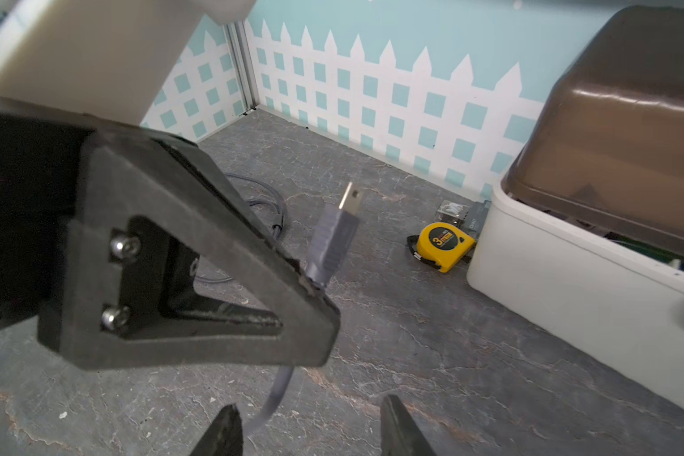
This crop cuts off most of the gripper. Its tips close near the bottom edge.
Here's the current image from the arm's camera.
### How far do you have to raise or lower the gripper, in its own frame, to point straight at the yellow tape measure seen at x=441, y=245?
Down 6.6 centimetres

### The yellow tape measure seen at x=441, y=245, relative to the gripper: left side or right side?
Right

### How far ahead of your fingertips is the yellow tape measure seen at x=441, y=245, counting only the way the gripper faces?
About 27.6 centimetres

